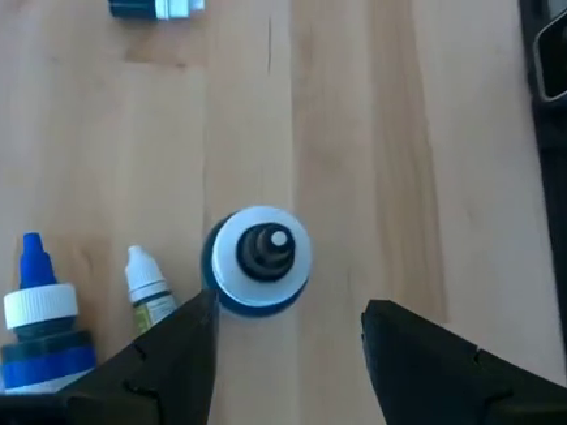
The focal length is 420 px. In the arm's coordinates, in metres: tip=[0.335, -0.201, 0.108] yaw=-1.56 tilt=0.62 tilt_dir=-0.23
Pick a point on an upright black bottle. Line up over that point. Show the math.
Upright black bottle: pixel (258, 258)
Going straight down, the gripper lands at: (245, 327)
Error right in the picture ≈ -0.010 m (measured in the arm's xy plane; from this camera angle, the point appears right of the landing spot)
Error up in the picture ≈ 0.014 m
Picture right, in the arm's axes = (cos(yaw), sin(yaw)) = (cos(-1.56), sin(-1.56)) = (0.011, -1.000)
Picture up, in the arm's axes = (-sin(yaw), cos(yaw)) = (1.000, 0.011)
Move = error right · picture right + error up · picture up = -0.010 · (0.011, -1.000) + 0.014 · (1.000, 0.011) = (0.014, 0.010) m
Goal = tip + move = (0.335, -0.201) + (0.014, 0.010) = (0.349, -0.191) m
Length of the move = √(0.014² + 0.010²) = 0.017 m
Lined up to begin with (within 0.02 m)? 0.017 < 0.02, so yes
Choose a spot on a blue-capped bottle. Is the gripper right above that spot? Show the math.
Blue-capped bottle: pixel (38, 313)
Going straight down, the gripper lands at: (245, 327)
Error right in the picture ≈ -0.086 m
Error up in the picture ≈ 0.004 m
Picture right, in the arm's axes = (cos(yaw), sin(yaw)) = (cos(-1.56), sin(-1.56)) = (0.011, -1.000)
Picture up, in the arm's axes = (-sin(yaw), cos(yaw)) = (1.000, 0.011)
Move = error right · picture right + error up · picture up = -0.086 · (0.011, -1.000) + 0.004 · (1.000, 0.011) = (0.003, 0.086) m
Goal = tip + move = (0.335, -0.201) + (0.003, 0.086) = (0.338, -0.115) m
Length of the move = √(0.003² + 0.086²) = 0.086 m
Lined up (within 0.02 m)? 0.086 ≥ 0.02, so no
